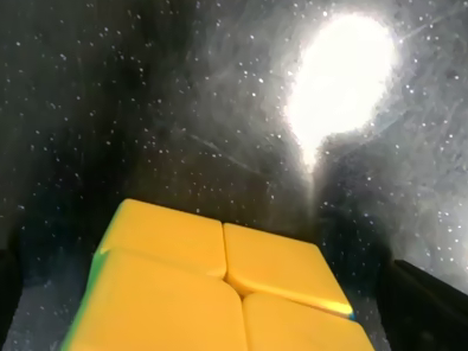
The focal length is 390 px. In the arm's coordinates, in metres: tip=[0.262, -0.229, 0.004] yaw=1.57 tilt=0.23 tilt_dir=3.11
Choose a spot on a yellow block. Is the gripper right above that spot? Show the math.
Yellow block: pixel (284, 325)
Where the gripper would land: (204, 257)
Error right in the picture ≈ 0.014 m
Error up in the picture ≈ 0.007 m (measured parallel to the ground, though from here the point appears below the landing spot)
Picture right, in the arm's axes = (cos(yaw), sin(yaw)) = (cos(1.57), sin(1.57)) = (0.001, 1.000)
Picture up, in the arm's axes = (-sin(yaw), cos(yaw)) = (-1.000, 0.001)
Move = error right · picture right + error up · picture up = 0.014 · (0.001, 1.000) + 0.007 · (-1.000, 0.001) = (-0.007, 0.014) m
Goal = tip + move = (0.262, -0.229) + (-0.007, 0.014) = (0.255, -0.215) m
Length of the move = √((-0.007)² + 0.014²) = 0.016 m
Lined up (within 0.02 m)? 0.016 < 0.02, so yes
